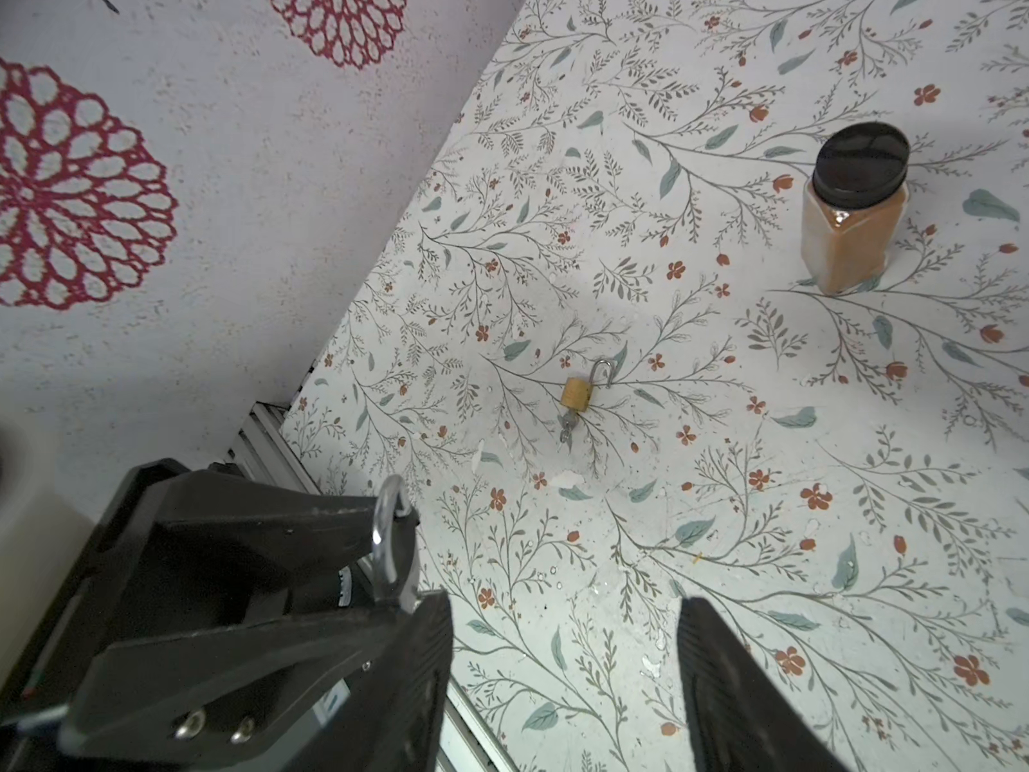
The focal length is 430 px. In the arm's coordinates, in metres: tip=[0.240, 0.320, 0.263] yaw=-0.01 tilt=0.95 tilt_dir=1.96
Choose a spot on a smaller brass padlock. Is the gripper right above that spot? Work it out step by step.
Smaller brass padlock: at (577, 393)
Spot straight below the gripper: (734, 579)
Gap right in the image ≈ -0.108 m
Gap up in the image ≈ 0.139 m
Image right, in the arm's axes = (cos(yaw), sin(yaw)) = (cos(-0.01), sin(-0.01)) = (1.000, -0.010)
Image up, in the arm's axes = (-sin(yaw), cos(yaw)) = (0.010, 1.000)
Move = gap right · image right + gap up · image up = -0.108 · (1.000, -0.010) + 0.139 · (0.010, 1.000) = (-0.107, 0.140) m
Goal = tip + move = (0.240, 0.320) + (-0.107, 0.140) = (0.133, 0.460) m
Length of the move = √((-0.107)² + 0.140²) = 0.176 m
Lined up (within 0.02 m)? 0.176 ≥ 0.02, so no
